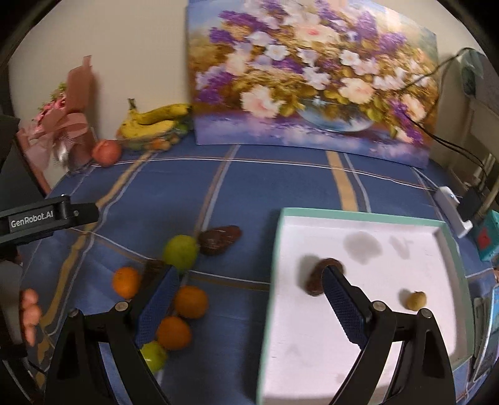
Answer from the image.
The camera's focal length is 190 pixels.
Q: To crop away whatever lies beyond the green fruit at x=181, y=250, on the side opposite the flower painting, which edge of the image would you trim, right or left?
A: left B: right
A: A
Q: Which is nearer to bumping into the top border of the picture: the green fruit at x=181, y=250 or the flower painting?
A: the flower painting B: the green fruit
A: A
Q: If this photo were rotated 180 degrees, which side of the green fruit at x=181, y=250 would the flower painting be on: right or left?
A: left B: right
A: A
Q: If the photo were rotated 90 degrees clockwise, which would be further left: the flower painting or the green fruit at x=181, y=250?
A: the flower painting B: the green fruit
A: B
Q: Would pulling the white tray at x=392, y=256 to the right bring it closer to the centre of the photo?
A: no B: yes
A: A
